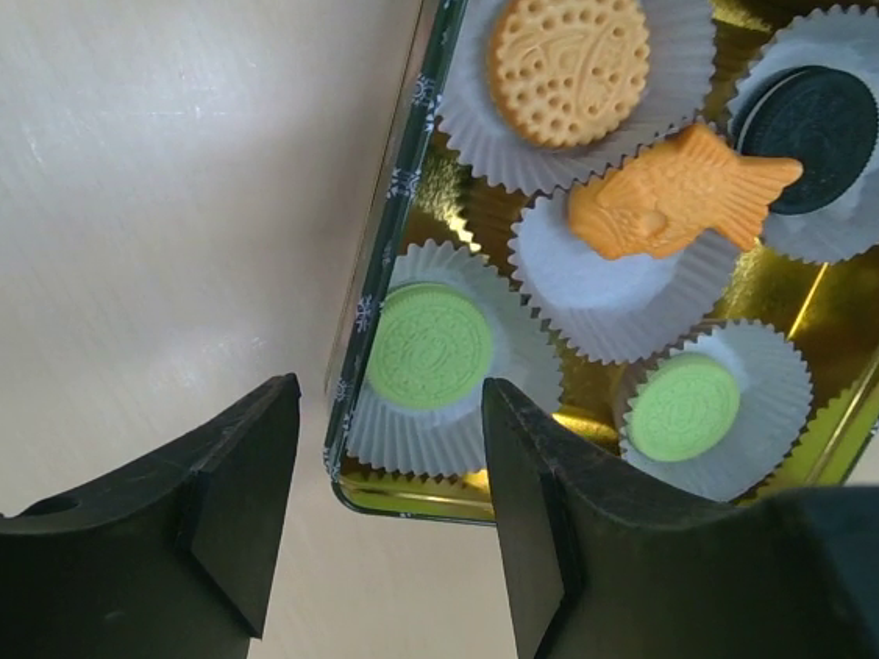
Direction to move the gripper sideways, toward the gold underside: right.
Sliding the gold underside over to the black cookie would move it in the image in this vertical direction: up.
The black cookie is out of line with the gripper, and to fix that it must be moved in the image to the left.
